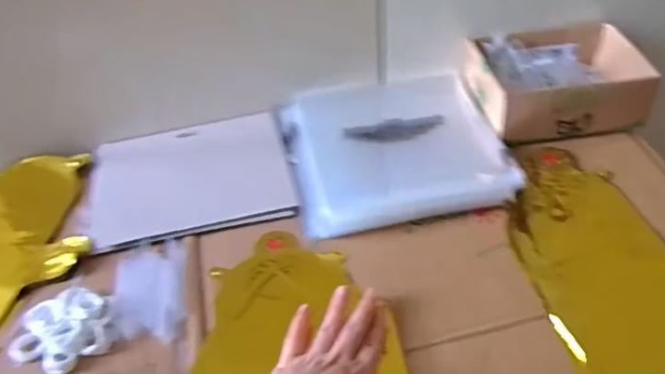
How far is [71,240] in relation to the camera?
24.37 inches

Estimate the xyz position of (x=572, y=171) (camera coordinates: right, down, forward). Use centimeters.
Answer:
(25.5, -1.6, 64.2)

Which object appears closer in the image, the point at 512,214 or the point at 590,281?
the point at 590,281

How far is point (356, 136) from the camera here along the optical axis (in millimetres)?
715

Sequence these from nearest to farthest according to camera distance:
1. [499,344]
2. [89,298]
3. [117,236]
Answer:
[499,344], [89,298], [117,236]

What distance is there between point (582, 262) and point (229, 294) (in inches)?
12.74

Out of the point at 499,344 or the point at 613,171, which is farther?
the point at 613,171

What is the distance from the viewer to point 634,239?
1.859 feet

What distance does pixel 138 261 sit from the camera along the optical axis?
60.1 cm

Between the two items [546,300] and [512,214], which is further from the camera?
[512,214]

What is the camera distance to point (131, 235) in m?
0.639

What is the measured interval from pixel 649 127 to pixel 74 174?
2.579 ft

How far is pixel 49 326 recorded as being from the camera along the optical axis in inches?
21.52

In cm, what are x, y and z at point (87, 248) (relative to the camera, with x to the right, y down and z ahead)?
(-23.0, 5.9, 61.6)

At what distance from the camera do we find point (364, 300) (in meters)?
0.534

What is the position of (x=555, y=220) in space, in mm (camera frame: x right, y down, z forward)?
(217, 33, 589)

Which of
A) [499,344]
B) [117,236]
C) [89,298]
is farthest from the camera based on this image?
[117,236]

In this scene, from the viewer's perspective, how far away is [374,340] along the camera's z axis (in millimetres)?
514

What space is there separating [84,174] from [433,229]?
38.3 centimetres

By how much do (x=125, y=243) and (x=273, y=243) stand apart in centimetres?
14.5

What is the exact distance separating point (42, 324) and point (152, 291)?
0.090m

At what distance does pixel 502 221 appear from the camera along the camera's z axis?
600mm

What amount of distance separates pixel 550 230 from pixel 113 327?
0.405 meters
